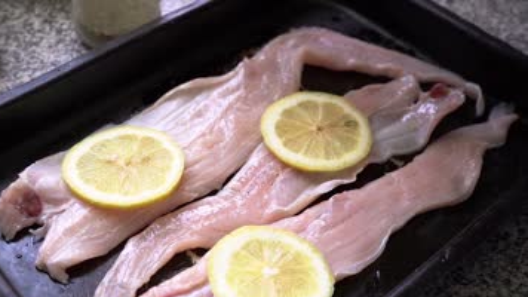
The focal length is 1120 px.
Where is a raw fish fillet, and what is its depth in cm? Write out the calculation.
Pixel: (202, 140)
Edge pixels: (6, 238), (393, 51)
Size in the image = sqrt((393 - 6)**2 + (238 - 51)**2) = 430 px
Real size ~ 22.5 cm
Depth = focal length * real size / size in the image = 1120 * 22.5 / 430 = 58.6 cm
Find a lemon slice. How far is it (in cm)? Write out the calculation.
Pixel: (269, 275)
Edge pixels: (208, 260), (332, 291)
Size in the image = sqrt((332 - 208)**2 + (291 - 260)**2) = 128 px
Real size ~ 5.7 cm
Depth = focal length * real size / size in the image = 1120 * 5.7 / 128 = 49.9 cm
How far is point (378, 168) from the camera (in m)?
0.581
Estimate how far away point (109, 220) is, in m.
0.535
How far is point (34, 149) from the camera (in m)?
0.577
